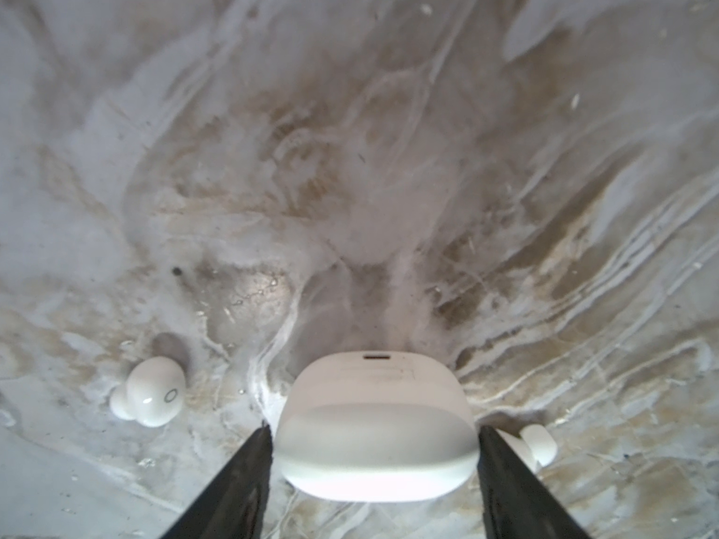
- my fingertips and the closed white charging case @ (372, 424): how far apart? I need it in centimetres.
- Close to 1.6 cm.
